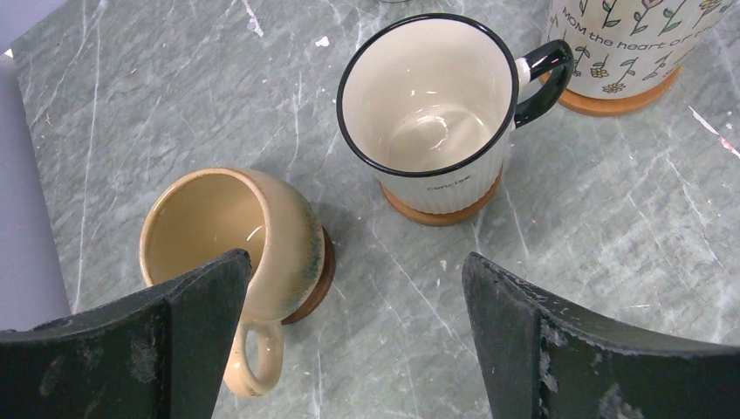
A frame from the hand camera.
The gripper needs to line up with the smooth coaster at 442,220; what side-to-side move does that take in centimeters? Tell me briefly.

From here, 5.6 cm to the right.

how far sideways is the white dark-rimmed mug at 428,113 from the tool tip
Measure in centimeters. Reply in plain English.

4.4 cm to the right to line up with the white dark-rimmed mug at 428,113.

The tan mug at 236,230 - right of the hand or not?

no

Report the distance the tan mug at 236,230 lies ahead of the fingertips along the gripper's heading. Measure in centimeters. Tell me briefly.

Estimated 8.1 cm.

